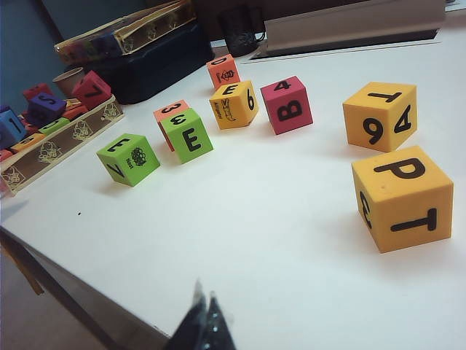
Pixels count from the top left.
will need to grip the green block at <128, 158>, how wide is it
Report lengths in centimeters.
About 6.7 cm.
